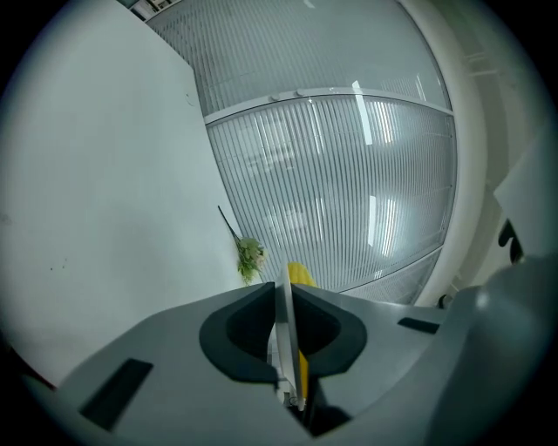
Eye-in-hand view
distance from camera to the plate at (284, 326) (millimetres) = 83
further back: the surface at (257, 287) or the surface at (353, 300) = surface at (257, 287)
the surface at (198, 258) distance from lens (millimetres) = 263
depth of the surface at (314, 227) (millimetres) = 598
farther item, the surface at (287, 248) vs the surface at (219, 206) = surface at (287, 248)
the surface at (252, 217) depth from viewpoint (millimetres) = 562
